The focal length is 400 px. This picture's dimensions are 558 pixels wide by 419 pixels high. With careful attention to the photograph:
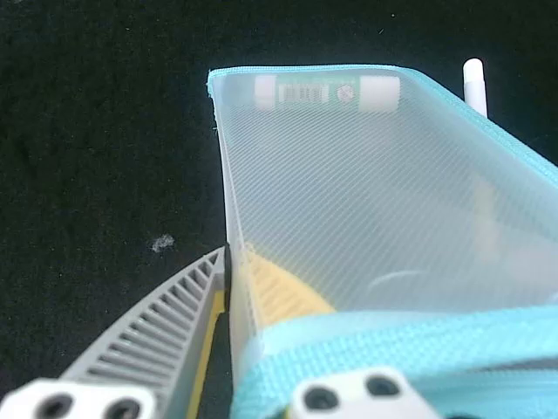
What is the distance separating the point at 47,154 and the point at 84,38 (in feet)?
0.236

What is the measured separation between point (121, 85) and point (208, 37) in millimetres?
60

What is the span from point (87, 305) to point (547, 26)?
324 millimetres

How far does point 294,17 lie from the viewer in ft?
0.791

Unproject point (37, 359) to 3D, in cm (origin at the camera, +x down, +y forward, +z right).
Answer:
(9.0, 23.2, -13.5)

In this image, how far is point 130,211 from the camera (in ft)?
0.773

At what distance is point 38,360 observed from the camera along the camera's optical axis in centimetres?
23.2

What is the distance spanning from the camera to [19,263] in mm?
234

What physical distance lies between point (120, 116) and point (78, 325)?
12.5cm

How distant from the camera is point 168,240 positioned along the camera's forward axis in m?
0.235

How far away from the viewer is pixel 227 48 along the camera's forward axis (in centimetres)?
23.8

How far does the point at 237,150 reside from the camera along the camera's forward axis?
0.718 feet

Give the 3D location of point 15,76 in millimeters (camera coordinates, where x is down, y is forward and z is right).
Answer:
(-76, 238, -152)

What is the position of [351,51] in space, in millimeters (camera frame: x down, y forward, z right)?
(-93, 243, 50)

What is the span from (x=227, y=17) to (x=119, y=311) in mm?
185

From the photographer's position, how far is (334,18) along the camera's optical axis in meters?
0.242

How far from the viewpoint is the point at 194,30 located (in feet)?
0.781

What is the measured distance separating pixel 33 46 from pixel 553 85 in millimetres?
314
